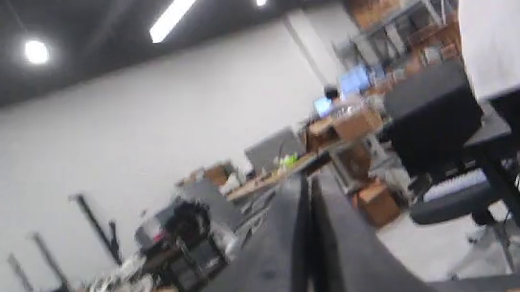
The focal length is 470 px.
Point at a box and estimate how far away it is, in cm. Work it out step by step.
Position in the image: (365, 121)
Edge pixels: (337, 132), (379, 114)
Size in pixels = √((379 − 337)² + (132 − 114)²) = 46 px
Real size ≈ 35.7 cm
Depth = focal length × real size ÷ size in pixels = 470 × 35.7 ÷ 46 = 364.8 cm
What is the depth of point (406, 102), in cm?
246.4
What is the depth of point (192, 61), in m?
5.123
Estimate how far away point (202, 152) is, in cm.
472.2
